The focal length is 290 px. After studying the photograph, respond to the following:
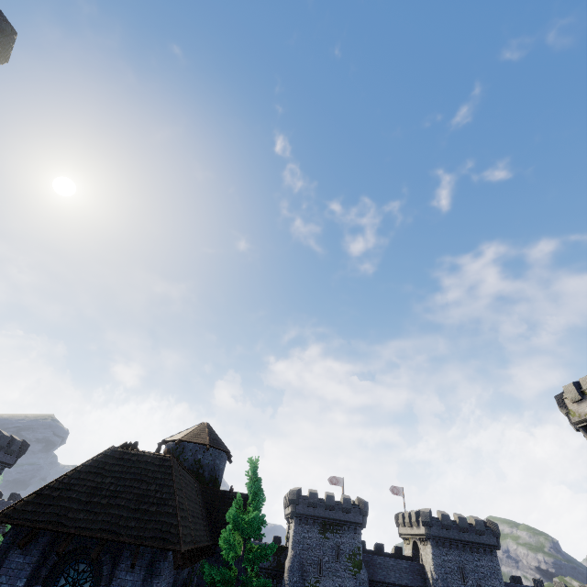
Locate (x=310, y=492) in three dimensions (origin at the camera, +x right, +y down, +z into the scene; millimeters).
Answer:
(2520, 29494, 43594)

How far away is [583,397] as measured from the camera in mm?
31234

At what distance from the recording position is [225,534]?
13.4 metres

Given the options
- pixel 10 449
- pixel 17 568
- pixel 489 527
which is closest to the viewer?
pixel 17 568

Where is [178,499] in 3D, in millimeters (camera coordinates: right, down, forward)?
(-5068, 9066, 12922)

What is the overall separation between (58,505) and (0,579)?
2205 millimetres

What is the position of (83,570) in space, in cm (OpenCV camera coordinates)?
(-770, 1020, 1079)

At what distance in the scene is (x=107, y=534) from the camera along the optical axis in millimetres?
10883

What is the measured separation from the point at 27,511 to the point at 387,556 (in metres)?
53.5

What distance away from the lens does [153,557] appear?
35.9 feet

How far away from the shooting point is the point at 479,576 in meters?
40.5

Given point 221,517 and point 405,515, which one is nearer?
point 221,517

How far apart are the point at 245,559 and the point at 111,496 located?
6926 mm

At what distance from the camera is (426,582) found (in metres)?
41.4

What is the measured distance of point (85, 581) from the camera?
34.9ft

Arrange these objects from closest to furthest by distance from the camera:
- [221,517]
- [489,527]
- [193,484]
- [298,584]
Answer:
[193,484] → [221,517] → [298,584] → [489,527]

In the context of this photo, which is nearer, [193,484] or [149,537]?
[149,537]

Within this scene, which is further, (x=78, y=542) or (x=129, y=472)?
(x=129, y=472)

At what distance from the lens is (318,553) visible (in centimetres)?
4009

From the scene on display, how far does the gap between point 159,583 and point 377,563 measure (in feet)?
150

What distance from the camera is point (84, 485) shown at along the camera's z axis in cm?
1241

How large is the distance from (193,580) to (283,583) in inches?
1183

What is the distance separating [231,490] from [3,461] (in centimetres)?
3849
